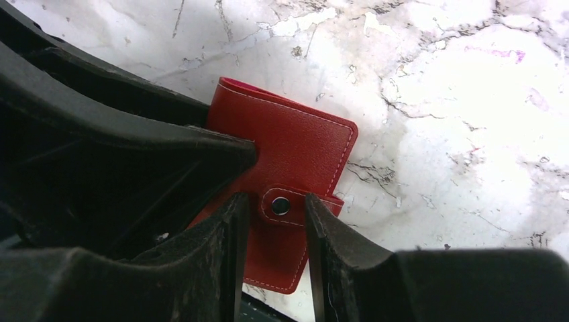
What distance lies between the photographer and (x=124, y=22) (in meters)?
0.156

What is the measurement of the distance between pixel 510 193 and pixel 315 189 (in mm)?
104

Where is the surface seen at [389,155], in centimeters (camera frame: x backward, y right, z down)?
(-15.5, 5.5, -0.4)

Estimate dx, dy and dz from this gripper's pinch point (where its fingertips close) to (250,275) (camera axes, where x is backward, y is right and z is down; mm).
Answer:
(-13, -15, 44)

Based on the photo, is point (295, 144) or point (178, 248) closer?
point (178, 248)

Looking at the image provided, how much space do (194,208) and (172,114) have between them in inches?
1.77

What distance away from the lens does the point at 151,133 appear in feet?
0.284

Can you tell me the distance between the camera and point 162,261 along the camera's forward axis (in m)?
0.065

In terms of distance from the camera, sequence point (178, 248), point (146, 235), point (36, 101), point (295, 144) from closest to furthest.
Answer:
point (36, 101) → point (178, 248) → point (146, 235) → point (295, 144)

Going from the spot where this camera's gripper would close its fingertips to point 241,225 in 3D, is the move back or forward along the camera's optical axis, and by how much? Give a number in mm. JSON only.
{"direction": "back", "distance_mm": 27}

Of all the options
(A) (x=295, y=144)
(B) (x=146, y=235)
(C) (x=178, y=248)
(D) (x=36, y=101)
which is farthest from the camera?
(A) (x=295, y=144)

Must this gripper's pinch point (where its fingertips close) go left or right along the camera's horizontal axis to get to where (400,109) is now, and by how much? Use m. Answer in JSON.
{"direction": "right", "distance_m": 0.064}

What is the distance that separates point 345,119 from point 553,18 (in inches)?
3.98

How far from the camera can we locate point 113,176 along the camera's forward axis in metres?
0.091

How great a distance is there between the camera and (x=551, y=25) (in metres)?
0.131

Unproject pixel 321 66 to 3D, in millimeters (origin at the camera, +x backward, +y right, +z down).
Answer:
(-149, 18, -49)

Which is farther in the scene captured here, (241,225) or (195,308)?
(241,225)

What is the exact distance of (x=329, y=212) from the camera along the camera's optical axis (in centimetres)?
11.2

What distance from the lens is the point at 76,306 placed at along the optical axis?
1.30 inches

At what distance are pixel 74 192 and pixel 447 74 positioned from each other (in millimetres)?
161

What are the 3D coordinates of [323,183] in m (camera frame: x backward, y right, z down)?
(-0.149, 0.019, 0.011)

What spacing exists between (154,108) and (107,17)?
7.5 centimetres

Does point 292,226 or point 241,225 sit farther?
point 292,226

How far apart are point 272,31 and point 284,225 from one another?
0.329 feet

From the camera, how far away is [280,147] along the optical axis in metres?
0.144

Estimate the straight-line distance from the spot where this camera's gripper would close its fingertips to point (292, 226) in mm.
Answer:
17

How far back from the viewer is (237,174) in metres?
0.140
